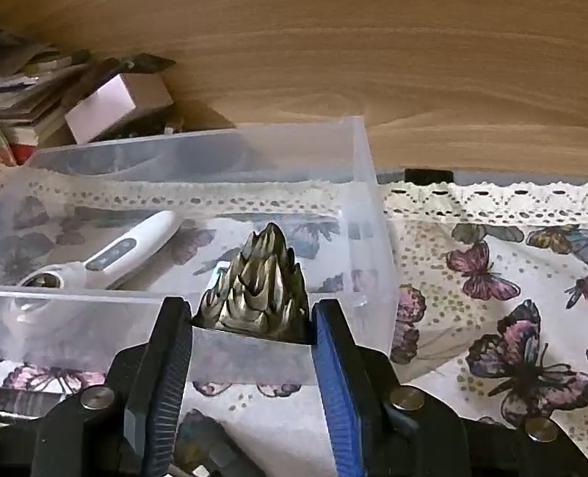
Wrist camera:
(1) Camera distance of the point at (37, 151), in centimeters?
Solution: 32cm
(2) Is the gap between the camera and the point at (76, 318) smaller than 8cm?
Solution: no
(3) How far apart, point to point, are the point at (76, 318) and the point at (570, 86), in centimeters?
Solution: 40cm
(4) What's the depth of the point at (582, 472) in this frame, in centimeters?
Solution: 6cm
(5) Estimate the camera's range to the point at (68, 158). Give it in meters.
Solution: 0.33m
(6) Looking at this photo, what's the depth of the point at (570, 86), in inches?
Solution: 13in
